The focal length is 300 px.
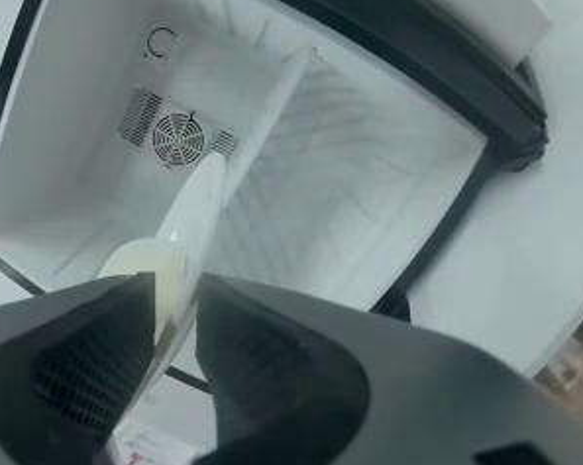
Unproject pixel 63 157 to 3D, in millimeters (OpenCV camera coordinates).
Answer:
(-312, -86, 320)

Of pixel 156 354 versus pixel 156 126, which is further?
pixel 156 126

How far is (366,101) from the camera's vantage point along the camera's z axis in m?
0.330

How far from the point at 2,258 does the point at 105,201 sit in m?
0.210

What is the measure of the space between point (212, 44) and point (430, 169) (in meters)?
0.315

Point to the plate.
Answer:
(189, 222)

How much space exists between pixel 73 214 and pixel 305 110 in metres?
0.383

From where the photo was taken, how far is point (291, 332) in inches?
3.22

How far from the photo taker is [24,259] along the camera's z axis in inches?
10.39

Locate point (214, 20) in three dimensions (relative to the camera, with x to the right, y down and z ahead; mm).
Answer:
(-75, -243, 275)

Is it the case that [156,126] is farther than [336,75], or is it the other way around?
[156,126]

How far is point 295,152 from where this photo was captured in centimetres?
43.9

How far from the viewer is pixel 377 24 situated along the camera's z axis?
0.566 feet

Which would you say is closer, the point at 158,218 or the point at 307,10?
the point at 307,10

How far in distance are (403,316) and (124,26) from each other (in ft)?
1.502

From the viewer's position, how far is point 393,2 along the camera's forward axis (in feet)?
0.516

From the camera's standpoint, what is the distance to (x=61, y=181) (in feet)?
1.165

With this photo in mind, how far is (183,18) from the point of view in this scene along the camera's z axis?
1.016ft
